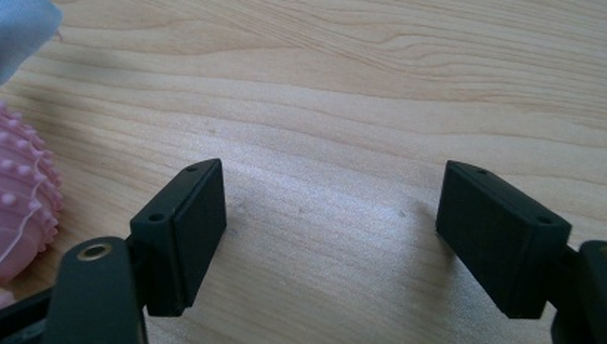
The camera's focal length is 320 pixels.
Q: how far is it pixel x=283, y=276 to pixel x=455, y=42
(Unit: centimeters) Leave out the unit.
A: 13
Q: Guess how far pixel x=361, y=103 is from the lens. (Unit: centimeters) Leave out the unit.
A: 13
Q: what is distance of pixel x=356, y=246 to the camera
(Unit: centimeters) Leave out the unit.
A: 10
Q: Would you say pixel x=283, y=276 or pixel x=333, y=39 is farther from the camera?
A: pixel x=333, y=39
Q: Tell me: pixel x=455, y=42 or pixel x=575, y=151, which is nearer the camera?
A: pixel x=575, y=151
